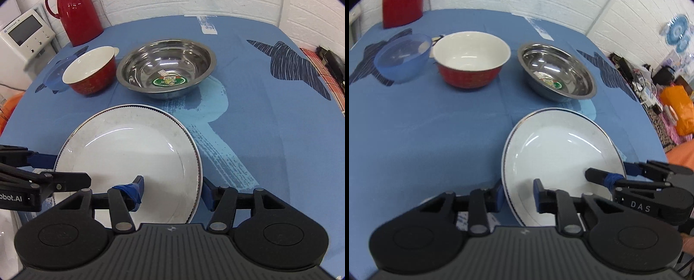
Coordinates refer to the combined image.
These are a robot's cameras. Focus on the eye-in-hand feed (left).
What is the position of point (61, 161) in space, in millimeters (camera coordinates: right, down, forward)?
(-143, 28, 168)

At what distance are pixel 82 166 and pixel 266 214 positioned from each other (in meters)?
0.185

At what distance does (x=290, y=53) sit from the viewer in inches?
11.23

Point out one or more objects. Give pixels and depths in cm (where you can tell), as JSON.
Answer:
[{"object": "white appliance", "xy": [23, 34]}, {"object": "steel bowl", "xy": [166, 66], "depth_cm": 25.7}, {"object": "red thermos jug", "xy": [79, 19], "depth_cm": 36.7}, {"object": "blue translucent bowl", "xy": [54, 73], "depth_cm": 28.8}]

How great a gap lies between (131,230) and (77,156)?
0.506ft

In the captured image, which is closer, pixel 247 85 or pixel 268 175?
pixel 268 175

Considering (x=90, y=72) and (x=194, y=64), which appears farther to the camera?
(x=90, y=72)

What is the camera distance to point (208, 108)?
217 millimetres

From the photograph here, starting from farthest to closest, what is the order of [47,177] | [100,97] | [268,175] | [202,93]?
[100,97] > [202,93] > [268,175] > [47,177]

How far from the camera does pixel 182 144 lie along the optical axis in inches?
6.00

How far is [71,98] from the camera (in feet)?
0.899

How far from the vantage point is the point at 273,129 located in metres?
0.189

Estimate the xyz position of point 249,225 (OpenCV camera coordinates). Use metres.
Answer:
(0.031, 0.035, 0.053)

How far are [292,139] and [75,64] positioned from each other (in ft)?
1.296

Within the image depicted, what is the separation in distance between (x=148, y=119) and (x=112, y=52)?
0.167m

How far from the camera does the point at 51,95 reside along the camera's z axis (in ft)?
0.982

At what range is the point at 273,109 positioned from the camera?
0.205 m

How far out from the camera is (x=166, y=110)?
222 millimetres
